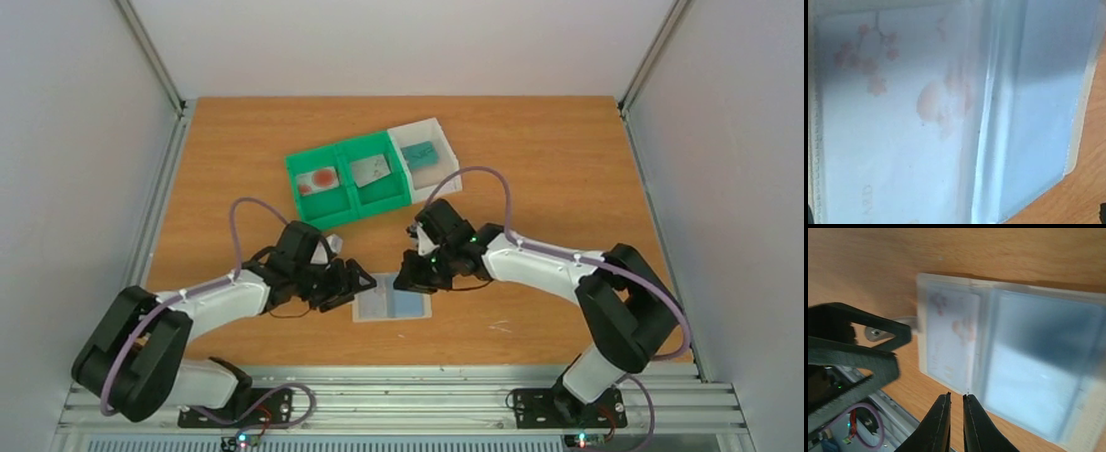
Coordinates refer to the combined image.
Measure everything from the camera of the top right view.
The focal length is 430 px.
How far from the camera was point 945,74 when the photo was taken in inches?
5.23

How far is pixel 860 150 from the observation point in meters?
0.119

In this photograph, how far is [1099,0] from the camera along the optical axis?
188 millimetres

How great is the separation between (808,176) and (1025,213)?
0.133m

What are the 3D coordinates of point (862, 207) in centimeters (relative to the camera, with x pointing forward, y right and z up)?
(12.7, -2.7, -2.7)

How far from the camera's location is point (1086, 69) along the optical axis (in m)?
0.201

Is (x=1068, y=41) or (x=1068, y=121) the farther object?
(x=1068, y=121)

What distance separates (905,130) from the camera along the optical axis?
0.129 meters

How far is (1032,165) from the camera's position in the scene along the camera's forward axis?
189 millimetres

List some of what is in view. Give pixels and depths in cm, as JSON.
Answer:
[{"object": "blossom card", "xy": [894, 144], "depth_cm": 12.8}]

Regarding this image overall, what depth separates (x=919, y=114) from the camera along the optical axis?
13.0cm

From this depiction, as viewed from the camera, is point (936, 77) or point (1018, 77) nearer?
point (936, 77)

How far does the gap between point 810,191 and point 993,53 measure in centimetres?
7.3

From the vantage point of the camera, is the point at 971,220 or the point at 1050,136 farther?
the point at 1050,136

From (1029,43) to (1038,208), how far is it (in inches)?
3.97

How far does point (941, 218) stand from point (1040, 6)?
84 millimetres

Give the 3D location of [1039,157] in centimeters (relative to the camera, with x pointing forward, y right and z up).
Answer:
(19.1, 3.6, -1.9)

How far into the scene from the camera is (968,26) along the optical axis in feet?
0.439
